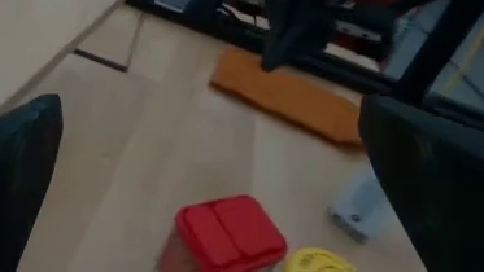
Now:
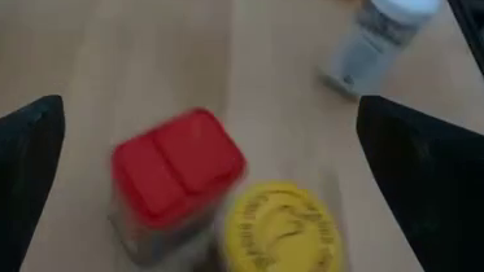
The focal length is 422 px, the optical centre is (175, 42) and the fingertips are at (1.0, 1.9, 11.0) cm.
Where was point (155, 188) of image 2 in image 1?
[215, 245]
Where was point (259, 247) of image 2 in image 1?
out of view
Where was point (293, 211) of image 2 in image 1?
[336, 271]
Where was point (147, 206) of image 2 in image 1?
[210, 257]
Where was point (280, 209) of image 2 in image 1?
[327, 267]
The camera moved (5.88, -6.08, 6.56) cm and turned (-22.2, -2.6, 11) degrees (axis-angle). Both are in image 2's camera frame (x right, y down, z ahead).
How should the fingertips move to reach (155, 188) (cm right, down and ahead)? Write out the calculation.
Match in image 1: (215, 245)
Lens distortion: small
Without the rotation = (215, 245) rotated by (22.2, 2.6, -11) degrees = (250, 58)
Parallax in y = 58 - 188 = -130 px
Pixels from centre = 58 - 42 = 16 px
Depth = (focal length * move down - pixels from centre * move ahead) / parallax = (422 * (-6.08) - 16 * 6.56) / (-130) = (-2565.76 - 104.96) / (-130) = -2670.72 / (-130) = 20.5 cm
Right of the camera = (x - centre x) * depth / focal length = (155 - 175) * 20.5 / 422 = -1.0 cm
Down from the camera = (y - centre y) * depth / focal length = (188 - 42) * 20.5 / 422 = 7.1 cm
From the fingertips = (right, down, depth) - fingertips = (-1.0, 7.1, 20.5) - (1.0, 1.9, 11.0) = (-2.0, 5.2, 9.5) cm
Is that point where the fingertips would close? no
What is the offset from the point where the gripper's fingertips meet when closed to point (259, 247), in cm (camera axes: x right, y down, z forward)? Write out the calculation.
Match in image 1: out of view, so can't triangulate
Depth by eye ≈ 16.6 cm
Right of the camera = (x - centre x) * depth / focal length = (259 - 175) * 16.6 / 422 = 3.3 cm
Down from the camera = (y - centre y) * depth / focal length = (247 - 42) * 16.6 / 422 = 8.1 cm
From the fingertips = (right, down, depth) - fingertips = (3.3, 8.1, 16.6) - (1.0, 1.9, 11.0) = (2.3, 6.2, 5.6) cm
Is that point where the fingertips would close? no
